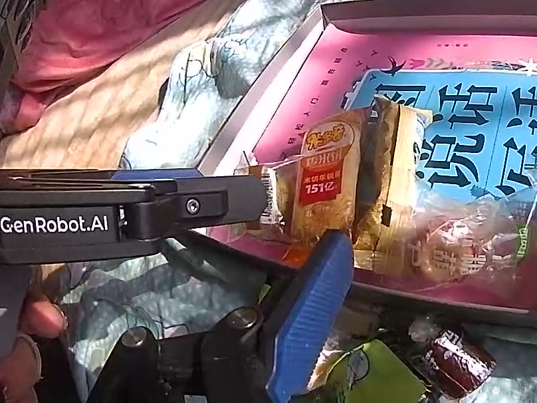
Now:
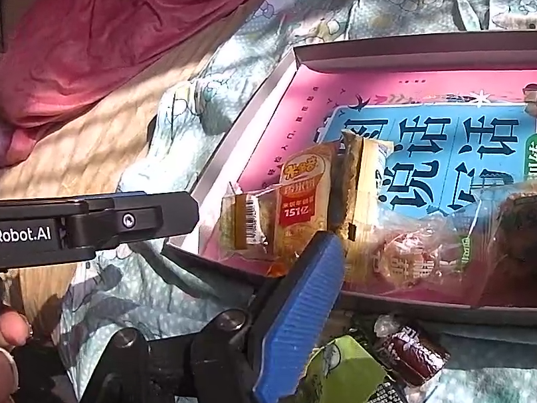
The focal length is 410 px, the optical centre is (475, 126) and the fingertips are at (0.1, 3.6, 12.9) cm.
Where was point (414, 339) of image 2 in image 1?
[456, 346]
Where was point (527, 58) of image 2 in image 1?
out of view
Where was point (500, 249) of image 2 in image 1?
out of view
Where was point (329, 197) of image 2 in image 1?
[359, 173]
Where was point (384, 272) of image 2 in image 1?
[424, 266]
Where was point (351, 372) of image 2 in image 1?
[381, 383]
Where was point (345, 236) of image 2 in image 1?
[378, 220]
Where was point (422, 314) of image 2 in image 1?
[466, 315]
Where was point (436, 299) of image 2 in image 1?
[485, 300]
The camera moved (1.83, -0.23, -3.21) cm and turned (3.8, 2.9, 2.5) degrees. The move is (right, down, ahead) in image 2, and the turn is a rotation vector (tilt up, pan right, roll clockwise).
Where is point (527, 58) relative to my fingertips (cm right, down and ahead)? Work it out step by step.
Match in image 1: out of view, so can't triangulate
Estimated depth ≈ 33.8 cm
Right of the camera = (x - centre x) · depth / focal length = (527 - 475) · 33.8 / 410 = 4.3 cm
Down from the camera = (y - centre y) · depth / focal length = (58 - 126) · 33.8 / 410 = -5.6 cm
From the fingertips = (right, down, depth) - fingertips = (4.3, -5.6, 33.8) - (0.1, 3.6, 12.9) = (4.2, -9.2, 20.9) cm
Would the fingertips close on that exact spot? no
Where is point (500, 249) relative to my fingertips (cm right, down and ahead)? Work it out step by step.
Match in image 1: out of view, so can't triangulate
Estimated depth ≈ 19.4 cm
Right of the camera ≈ 1.2 cm
Down from the camera ≈ 6.0 cm
From the fingertips = (right, down, depth) - fingertips = (1.2, 6.0, 19.4) - (0.1, 3.6, 12.9) = (1.1, 2.4, 6.5) cm
Would the fingertips close on that exact spot? no
